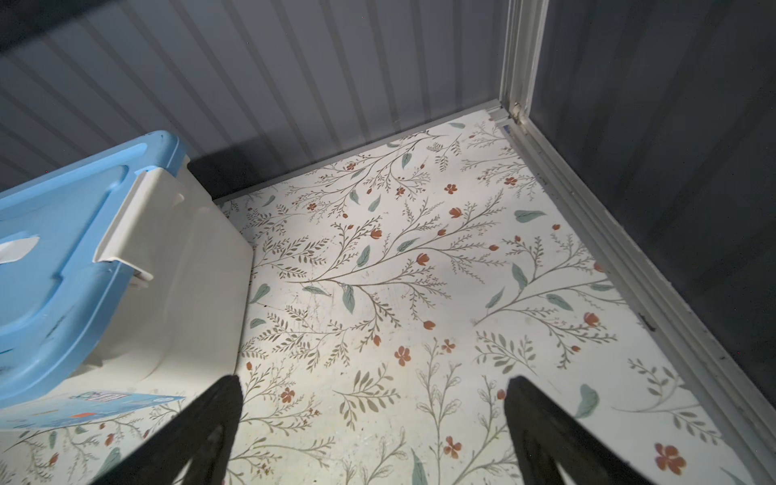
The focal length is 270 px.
Query: Work out how far left or right the blue lid is from the claw.
Options: 20.6 cm to the left | 20.6 cm to the right
Result: 20.6 cm to the left
Query: What is the projected distance from the fingertips to the blue lid along the approach direction?
Options: 8.7 cm | 17.3 cm
Result: 8.7 cm
